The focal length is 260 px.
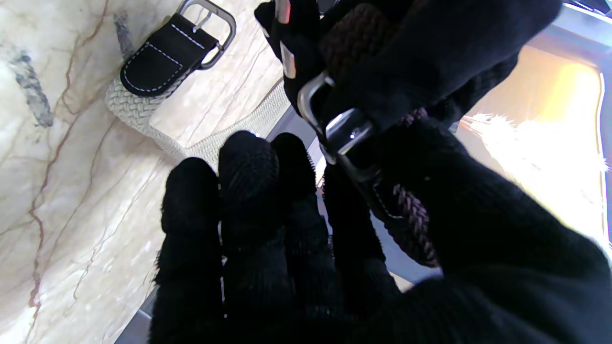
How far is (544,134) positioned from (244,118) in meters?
0.63

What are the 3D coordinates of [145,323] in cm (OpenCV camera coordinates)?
(-22.9, 21.7, 36.9)

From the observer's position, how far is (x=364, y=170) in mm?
96

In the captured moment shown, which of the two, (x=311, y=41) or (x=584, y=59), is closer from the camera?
(x=311, y=41)

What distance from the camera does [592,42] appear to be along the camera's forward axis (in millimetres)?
720

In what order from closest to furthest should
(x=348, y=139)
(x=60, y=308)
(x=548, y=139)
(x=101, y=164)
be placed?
(x=348, y=139)
(x=101, y=164)
(x=60, y=308)
(x=548, y=139)

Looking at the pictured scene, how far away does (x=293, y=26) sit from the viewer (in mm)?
101

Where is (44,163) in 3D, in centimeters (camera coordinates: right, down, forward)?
(-14.8, -0.5, 14.5)

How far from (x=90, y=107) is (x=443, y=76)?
0.610ft

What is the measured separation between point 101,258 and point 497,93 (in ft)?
2.56

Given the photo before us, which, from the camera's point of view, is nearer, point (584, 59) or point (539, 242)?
point (539, 242)

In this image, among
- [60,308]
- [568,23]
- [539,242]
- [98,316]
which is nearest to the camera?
[539,242]

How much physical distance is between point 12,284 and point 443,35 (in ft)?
0.88

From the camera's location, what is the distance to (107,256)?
0.24 meters

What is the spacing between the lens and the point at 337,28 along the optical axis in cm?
9.7

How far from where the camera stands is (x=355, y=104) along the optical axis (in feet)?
0.26

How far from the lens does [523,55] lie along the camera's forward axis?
2.211 feet

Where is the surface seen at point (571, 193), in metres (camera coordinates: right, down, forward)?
(0.510, 0.041, 0.492)

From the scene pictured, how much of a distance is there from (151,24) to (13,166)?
0.357 ft

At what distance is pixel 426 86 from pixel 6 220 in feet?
0.71

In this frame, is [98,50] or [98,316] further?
[98,316]

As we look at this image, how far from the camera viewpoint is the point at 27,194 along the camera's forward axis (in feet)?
0.47

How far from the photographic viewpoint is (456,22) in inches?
2.68
